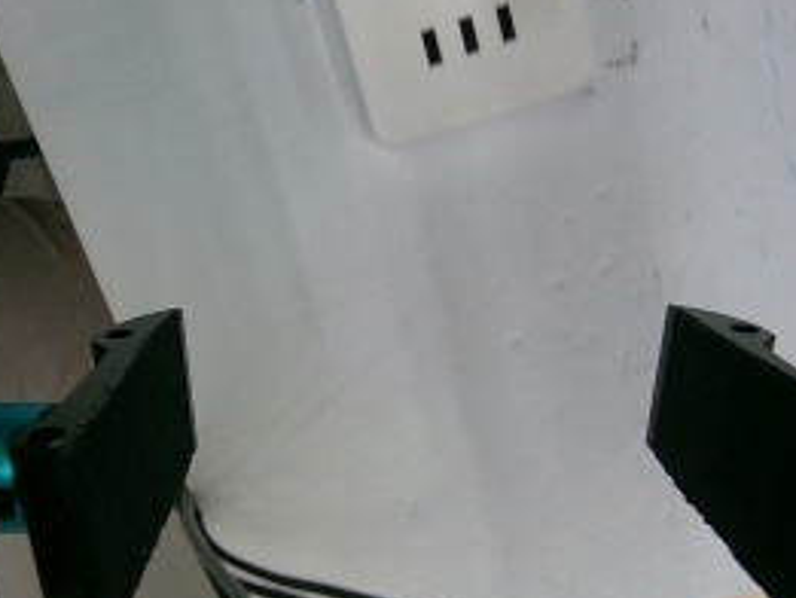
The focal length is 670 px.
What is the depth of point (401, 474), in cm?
32.2
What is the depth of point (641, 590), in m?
0.345
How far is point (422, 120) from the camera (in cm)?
24.8
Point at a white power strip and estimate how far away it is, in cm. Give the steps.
Position in the image: (468, 53)
Edges: (355, 64), (590, 64)
Size in pixels = 590 − 355 = 235 px
True size ≈ 8.7 cm
Depth = focal length × true size / size in pixels = 670 × 8.7 / 235 = 24.8 cm
